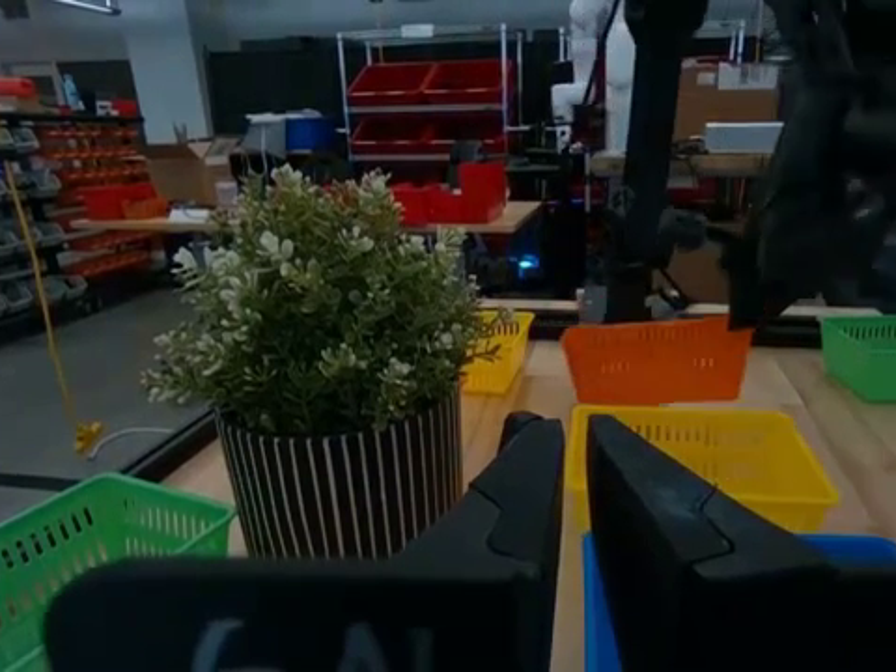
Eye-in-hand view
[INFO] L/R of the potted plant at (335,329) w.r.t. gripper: Left.
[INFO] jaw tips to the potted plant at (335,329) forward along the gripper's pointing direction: 16.3 centimeters.
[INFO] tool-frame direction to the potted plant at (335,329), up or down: Down.
